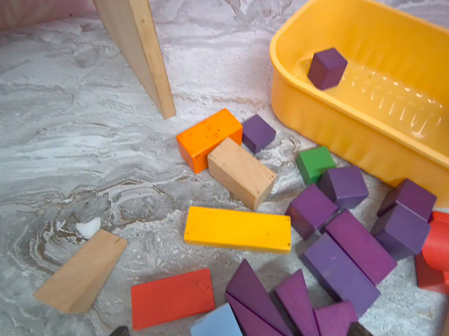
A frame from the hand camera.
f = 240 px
**Cropping slivers off the image's upper edge, which object is lost sooner, the red block near [170, 298] or the yellow block near [252, 232]?**
The yellow block

**If the photo were rotated 90 degrees clockwise, would the brick near [311, 209] appear below or above the red block near [170, 298]?**
Below

**If the brick near [311, 209] slid sideways at a constant speed, which way, right or left, would get it out of the photo later?**
Left

**From the camera's view, the space between the yellow block near [252, 232] and the red block near [170, 298] lies on which side of the red block near [170, 298], left or right?**
Right

